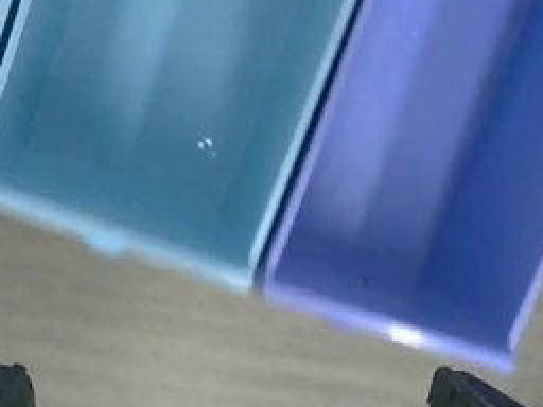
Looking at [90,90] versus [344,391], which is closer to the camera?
[90,90]

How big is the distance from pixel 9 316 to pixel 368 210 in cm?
12.8

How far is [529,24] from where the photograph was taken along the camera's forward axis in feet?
0.932

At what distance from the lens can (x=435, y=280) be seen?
28.5cm

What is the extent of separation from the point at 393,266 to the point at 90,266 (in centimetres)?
10.5

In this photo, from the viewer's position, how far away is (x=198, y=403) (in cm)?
29.4

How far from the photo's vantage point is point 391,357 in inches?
11.85

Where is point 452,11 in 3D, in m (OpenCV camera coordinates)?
(0.060, -0.063, 0.283)

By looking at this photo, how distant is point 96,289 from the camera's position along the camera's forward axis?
283mm

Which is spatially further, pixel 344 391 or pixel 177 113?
pixel 344 391

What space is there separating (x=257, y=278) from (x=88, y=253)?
89 millimetres

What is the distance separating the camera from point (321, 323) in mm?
295

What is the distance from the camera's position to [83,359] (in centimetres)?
28.6

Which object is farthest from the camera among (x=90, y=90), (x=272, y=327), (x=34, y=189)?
(x=272, y=327)

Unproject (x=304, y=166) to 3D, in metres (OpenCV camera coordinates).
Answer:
(0.008, -0.009, 0.210)

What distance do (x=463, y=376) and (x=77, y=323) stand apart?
0.180m

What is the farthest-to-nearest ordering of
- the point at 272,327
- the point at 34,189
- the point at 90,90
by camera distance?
the point at 272,327, the point at 90,90, the point at 34,189

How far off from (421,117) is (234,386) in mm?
114

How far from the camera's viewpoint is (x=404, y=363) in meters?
0.302

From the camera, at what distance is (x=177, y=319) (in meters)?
0.288

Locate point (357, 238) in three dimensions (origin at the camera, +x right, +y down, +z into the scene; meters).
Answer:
(0.030, 0.013, 0.291)

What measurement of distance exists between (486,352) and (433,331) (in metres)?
0.016
